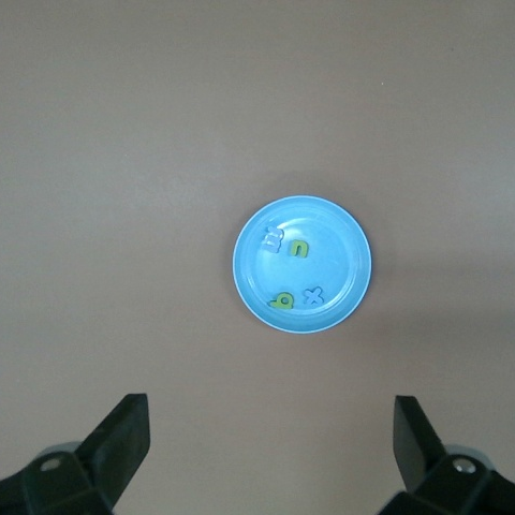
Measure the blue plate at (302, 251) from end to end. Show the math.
Physical size ~ 19.8 cm
Opposite edges: (302, 196), (302, 333)
Size in the image = 333 - 196 = 137 px
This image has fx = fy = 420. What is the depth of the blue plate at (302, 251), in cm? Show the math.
Depth = focal length * physical size / size in the image = 420 * 19.8 / 137 = 60.7 cm
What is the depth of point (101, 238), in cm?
62.5
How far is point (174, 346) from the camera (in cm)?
63.9
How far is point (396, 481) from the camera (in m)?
0.655
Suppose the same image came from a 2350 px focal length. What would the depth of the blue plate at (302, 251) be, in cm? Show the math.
Depth = focal length * physical size / size in the image = 2350 * 19.8 / 137 = 339.6 cm
